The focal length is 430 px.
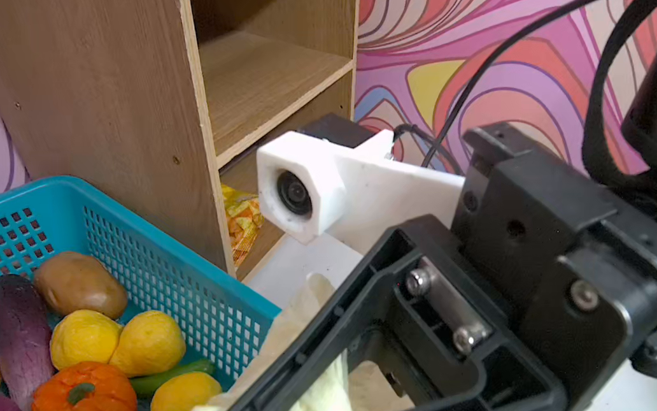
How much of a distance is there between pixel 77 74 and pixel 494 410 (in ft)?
1.450

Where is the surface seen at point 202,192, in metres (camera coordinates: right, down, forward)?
(-0.113, -0.008, 0.421)

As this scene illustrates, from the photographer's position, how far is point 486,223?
110 millimetres

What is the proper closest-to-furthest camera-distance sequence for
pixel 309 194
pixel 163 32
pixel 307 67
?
pixel 309 194 < pixel 163 32 < pixel 307 67

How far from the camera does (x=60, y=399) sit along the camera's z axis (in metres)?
0.348

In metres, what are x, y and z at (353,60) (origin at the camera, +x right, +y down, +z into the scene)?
(0.041, -0.186, 0.634)

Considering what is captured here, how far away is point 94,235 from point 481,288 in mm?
478

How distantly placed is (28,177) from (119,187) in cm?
15.0

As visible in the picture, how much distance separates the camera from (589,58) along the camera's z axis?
56.4 centimetres

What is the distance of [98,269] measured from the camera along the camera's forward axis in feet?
1.525

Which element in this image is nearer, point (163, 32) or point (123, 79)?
point (163, 32)

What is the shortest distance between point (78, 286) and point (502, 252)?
1.470 feet

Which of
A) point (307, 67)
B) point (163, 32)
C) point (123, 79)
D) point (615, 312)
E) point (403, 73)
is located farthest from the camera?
point (403, 73)

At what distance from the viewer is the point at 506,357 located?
9.4 cm

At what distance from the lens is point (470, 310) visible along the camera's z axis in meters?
0.104

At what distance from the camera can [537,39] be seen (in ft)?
1.929

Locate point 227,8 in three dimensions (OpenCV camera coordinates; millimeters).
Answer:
(-137, -258, 682)

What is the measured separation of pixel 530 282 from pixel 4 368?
461 millimetres

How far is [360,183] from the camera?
0.165 meters

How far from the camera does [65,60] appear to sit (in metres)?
0.420

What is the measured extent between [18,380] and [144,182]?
19.3cm

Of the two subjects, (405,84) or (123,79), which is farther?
(405,84)

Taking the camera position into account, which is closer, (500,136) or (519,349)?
(519,349)
